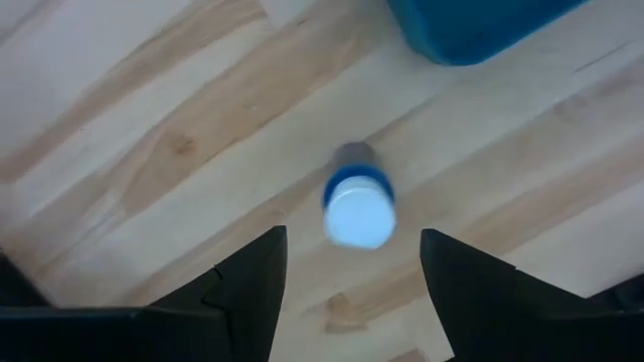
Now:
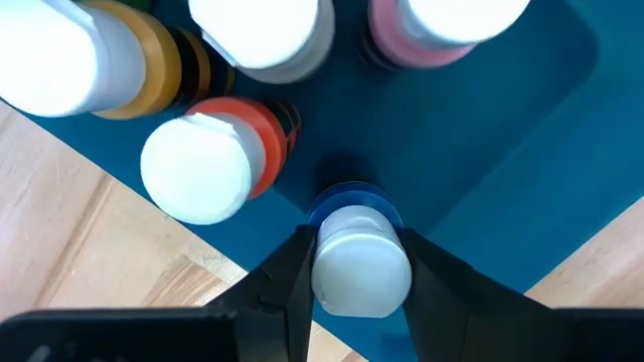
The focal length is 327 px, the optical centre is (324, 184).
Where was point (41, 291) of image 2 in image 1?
out of view
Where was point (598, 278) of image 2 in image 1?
[606, 139]
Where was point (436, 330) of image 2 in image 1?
on the gripper
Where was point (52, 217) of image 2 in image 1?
out of view
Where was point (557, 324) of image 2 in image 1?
on the gripper
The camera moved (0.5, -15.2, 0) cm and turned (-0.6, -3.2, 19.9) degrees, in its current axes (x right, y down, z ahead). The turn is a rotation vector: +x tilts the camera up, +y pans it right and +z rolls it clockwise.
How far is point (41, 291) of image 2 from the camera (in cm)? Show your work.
In image 1: out of view, so can't triangulate
Depth by eye ≈ 20.9 cm
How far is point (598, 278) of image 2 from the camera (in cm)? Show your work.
In image 1: (606, 139)
Lens distortion: small
With the camera's turn undone = (606, 139) rotated by (0.6, 3.2, -19.9) degrees = (605, 32)
Shift in y = 32 - 278 = -246 px
Pixels from centre = 32 - 184 = -152 px
Depth = (focal length * move down - pixels from centre * move ahead) / shift = (327 * (-15.2) - (-152) * 0) / (-246) = (-4970.4 - 0) / (-246) = -4970.4 / (-246) = 20.2 cm
